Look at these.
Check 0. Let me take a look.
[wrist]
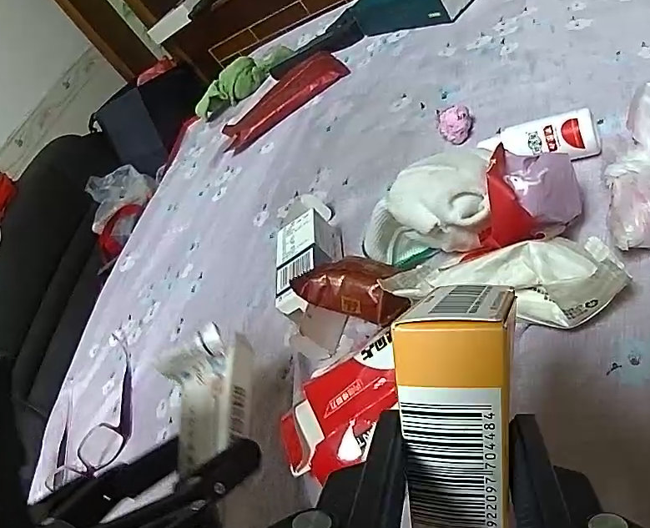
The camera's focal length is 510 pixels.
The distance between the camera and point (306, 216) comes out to 36.6cm.
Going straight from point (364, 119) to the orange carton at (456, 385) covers 41.8cm.
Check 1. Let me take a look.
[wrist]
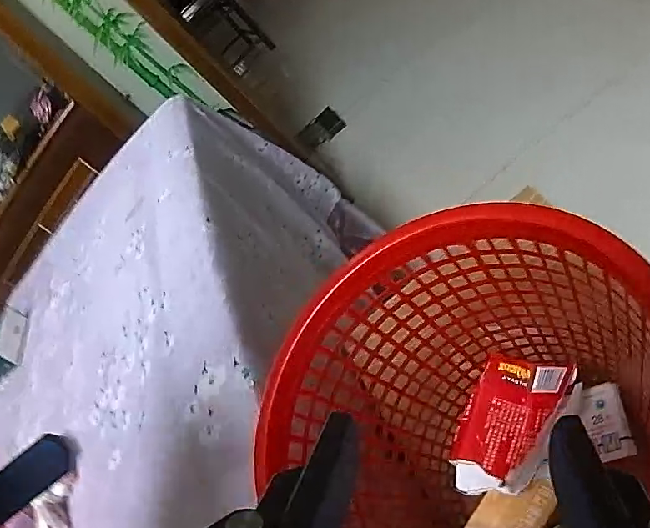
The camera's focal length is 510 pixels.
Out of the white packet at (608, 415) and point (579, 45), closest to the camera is the white packet at (608, 415).
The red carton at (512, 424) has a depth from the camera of 27.7cm.
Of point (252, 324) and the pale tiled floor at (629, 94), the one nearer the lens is point (252, 324).
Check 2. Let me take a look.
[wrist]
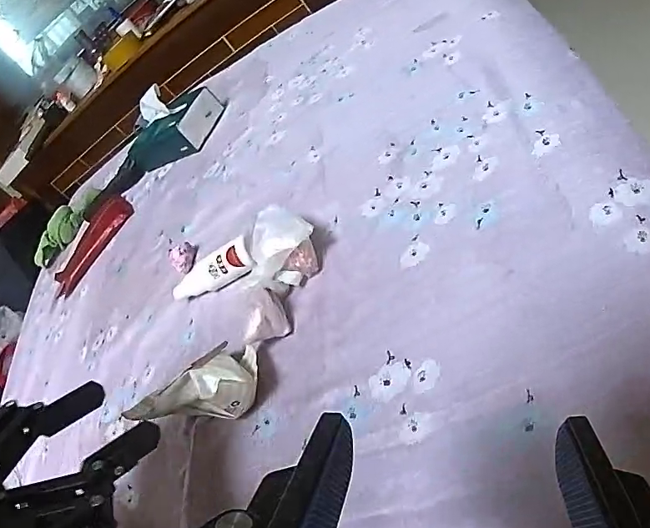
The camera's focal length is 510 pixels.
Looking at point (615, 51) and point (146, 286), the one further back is point (615, 51).
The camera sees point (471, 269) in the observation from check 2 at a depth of 29.8cm.
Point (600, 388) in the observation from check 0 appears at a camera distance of 19.9cm.
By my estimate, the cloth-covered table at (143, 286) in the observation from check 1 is 49.7cm from the camera.
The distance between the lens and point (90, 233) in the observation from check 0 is 140.5cm.
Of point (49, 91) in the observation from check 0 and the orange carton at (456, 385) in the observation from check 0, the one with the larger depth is point (49, 91) in the observation from check 0.
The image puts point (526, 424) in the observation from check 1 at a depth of 27.2cm.
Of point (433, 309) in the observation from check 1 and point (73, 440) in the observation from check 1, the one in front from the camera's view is point (433, 309) in the observation from check 1.
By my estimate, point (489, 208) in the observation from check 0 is 22.6cm from the camera.
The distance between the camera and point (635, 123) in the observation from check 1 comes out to 109.3cm.
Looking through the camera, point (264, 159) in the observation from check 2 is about 54.8cm away.
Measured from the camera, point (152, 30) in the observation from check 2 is 117.8cm away.
